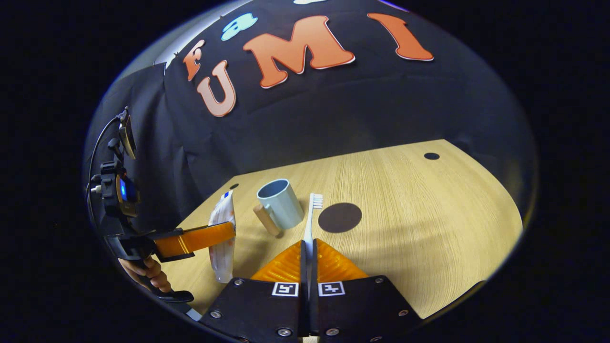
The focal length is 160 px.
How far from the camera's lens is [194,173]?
0.80 metres

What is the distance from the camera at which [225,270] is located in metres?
0.15

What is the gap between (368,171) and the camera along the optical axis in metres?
0.41

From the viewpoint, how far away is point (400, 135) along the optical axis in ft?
1.50

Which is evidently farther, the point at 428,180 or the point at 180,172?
the point at 180,172

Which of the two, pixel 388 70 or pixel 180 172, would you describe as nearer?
pixel 388 70

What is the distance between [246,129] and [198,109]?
384mm

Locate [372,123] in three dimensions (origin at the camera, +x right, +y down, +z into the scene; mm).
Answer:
(225, -202, 461)

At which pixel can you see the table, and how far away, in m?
[429, 224], 0.183 m

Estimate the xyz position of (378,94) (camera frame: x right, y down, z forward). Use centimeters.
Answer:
(22.6, -29.3, 38.3)

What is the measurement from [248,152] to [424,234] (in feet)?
2.46

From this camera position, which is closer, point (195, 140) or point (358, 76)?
point (358, 76)

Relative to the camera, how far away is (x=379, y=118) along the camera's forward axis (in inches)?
17.36

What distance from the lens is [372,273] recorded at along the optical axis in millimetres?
154

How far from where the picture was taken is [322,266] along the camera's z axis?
0.09 m

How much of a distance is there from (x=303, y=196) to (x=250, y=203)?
18.0 centimetres

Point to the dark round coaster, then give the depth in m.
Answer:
(339, 217), 0.284 m

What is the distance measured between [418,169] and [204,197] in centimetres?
111.2

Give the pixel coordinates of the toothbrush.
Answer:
(310, 226)

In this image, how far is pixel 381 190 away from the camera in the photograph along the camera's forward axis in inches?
12.42
